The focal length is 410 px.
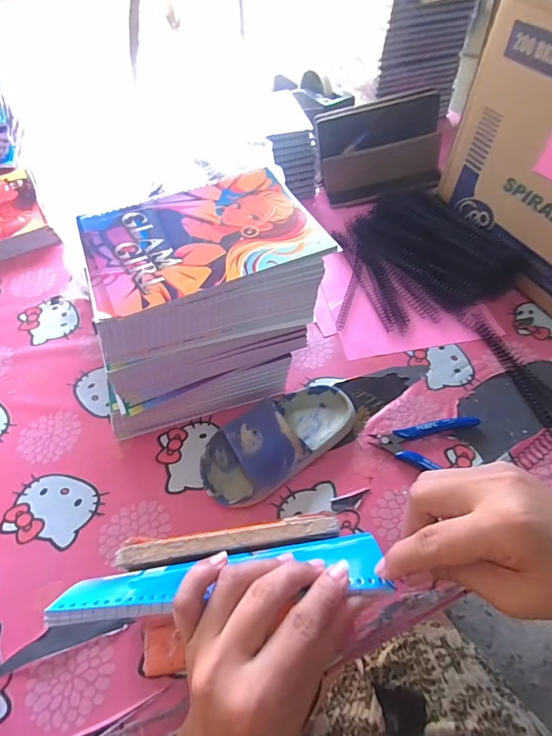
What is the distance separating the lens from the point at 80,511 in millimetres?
410

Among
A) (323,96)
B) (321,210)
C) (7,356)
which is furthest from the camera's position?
(323,96)

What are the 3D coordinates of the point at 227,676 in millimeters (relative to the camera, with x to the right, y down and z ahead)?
(-23, 148, 198)

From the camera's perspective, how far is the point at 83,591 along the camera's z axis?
25.2 centimetres

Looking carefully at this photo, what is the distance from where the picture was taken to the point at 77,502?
1.367ft

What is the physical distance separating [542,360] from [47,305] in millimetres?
668

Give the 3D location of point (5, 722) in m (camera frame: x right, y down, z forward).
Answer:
(-0.207, 0.271, 0.316)

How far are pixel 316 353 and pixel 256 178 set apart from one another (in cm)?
21.6

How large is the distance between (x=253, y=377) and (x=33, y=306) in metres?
0.36

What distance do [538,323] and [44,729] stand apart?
0.67m

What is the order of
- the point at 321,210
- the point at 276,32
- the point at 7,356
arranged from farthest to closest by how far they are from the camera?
the point at 276,32 → the point at 321,210 → the point at 7,356

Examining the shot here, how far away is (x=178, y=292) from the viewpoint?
332 millimetres

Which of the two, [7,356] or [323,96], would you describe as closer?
[7,356]

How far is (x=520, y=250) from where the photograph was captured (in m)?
0.56

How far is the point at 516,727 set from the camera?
0.40 m

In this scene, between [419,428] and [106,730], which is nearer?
[106,730]

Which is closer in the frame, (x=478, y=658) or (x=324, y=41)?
(x=478, y=658)

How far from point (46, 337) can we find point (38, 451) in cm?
17.2

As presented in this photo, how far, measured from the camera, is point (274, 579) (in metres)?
0.22

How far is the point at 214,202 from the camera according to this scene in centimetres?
40.4

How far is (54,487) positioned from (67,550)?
0.07m

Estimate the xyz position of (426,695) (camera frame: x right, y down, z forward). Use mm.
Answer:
(156, 339, 427)

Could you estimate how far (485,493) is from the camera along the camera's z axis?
0.21m
